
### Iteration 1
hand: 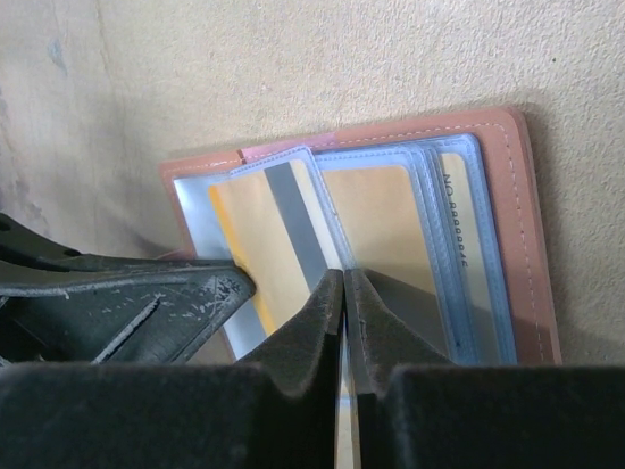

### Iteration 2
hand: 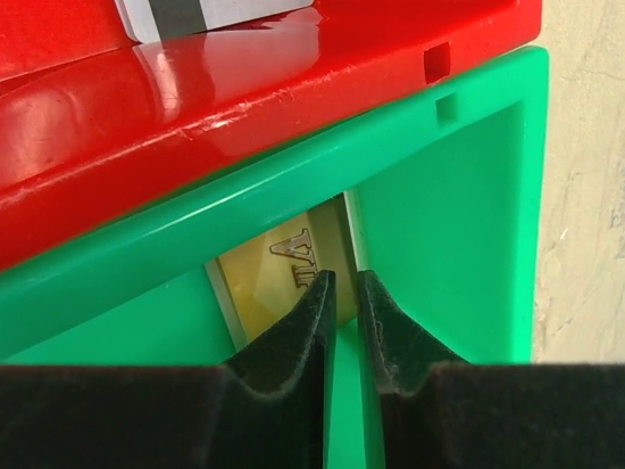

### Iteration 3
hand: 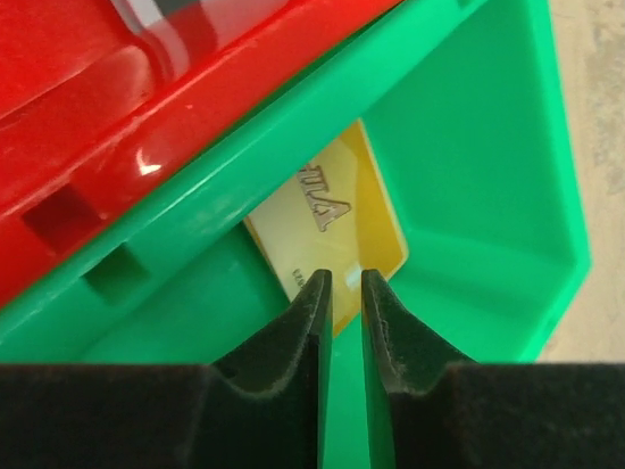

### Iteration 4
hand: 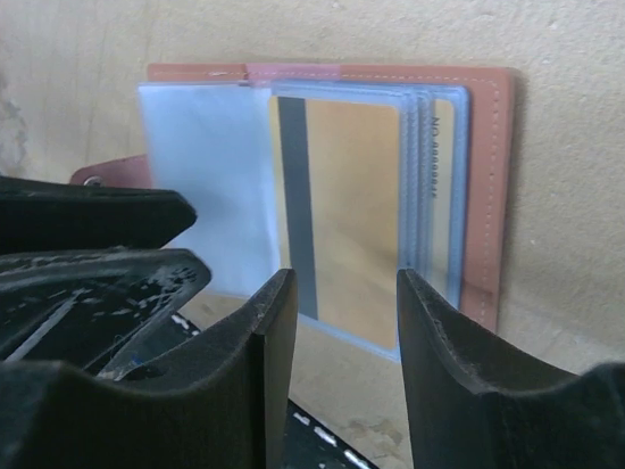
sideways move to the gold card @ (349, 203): 0.1 centimetres to the right.
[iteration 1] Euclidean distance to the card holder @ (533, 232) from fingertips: 5.9 centimetres.
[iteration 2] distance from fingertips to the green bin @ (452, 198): 4.1 centimetres.
